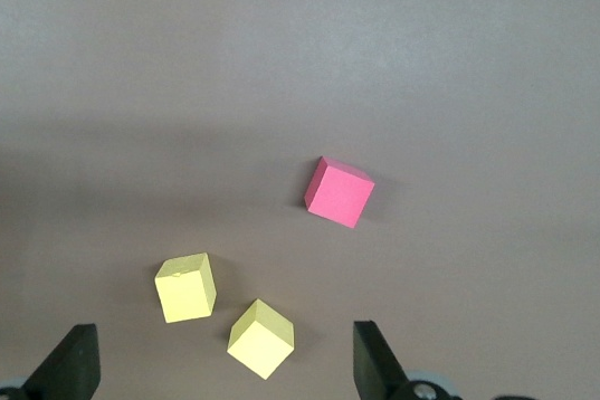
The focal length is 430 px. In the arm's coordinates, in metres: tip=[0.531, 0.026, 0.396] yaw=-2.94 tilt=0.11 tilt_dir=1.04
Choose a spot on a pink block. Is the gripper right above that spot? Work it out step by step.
Pink block: pixel (337, 192)
Where the gripper would land: (266, 157)
Offset right in the image ≈ 0.085 m
Offset up in the image ≈ -0.032 m
Image right, in the arm's axes = (cos(yaw), sin(yaw)) = (cos(-2.94), sin(-2.94)) = (-0.980, -0.200)
Image up, in the arm's axes = (-sin(yaw), cos(yaw)) = (0.200, -0.980)
Move = offset right · image right + offset up · image up = 0.085 · (-0.980, -0.200) + (-0.032) · (0.200, -0.980) = (-0.090, 0.014) m
Goal = tip + move = (0.531, 0.026) + (-0.090, 0.014) = (0.441, 0.040) m
Distance to move = √((-0.090)² + 0.014²) = 0.091 m
Lined up (within 0.02 m)? 0.091 ≥ 0.02, so no
